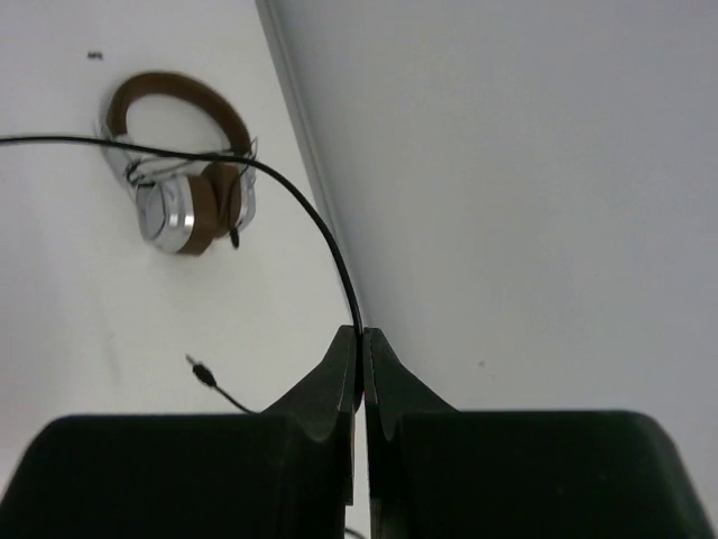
Operator: Can you tell how far pixel (384,364) is from the camera?
Robot: 4.2 inches.
Operator: What's the z-distance of pixel (107,346) from the camera?
Robot: 15.0 inches.
Operator: What depth would a depth sensor at the camera report for pixel (534,282)?
Robot: 19.9 inches.
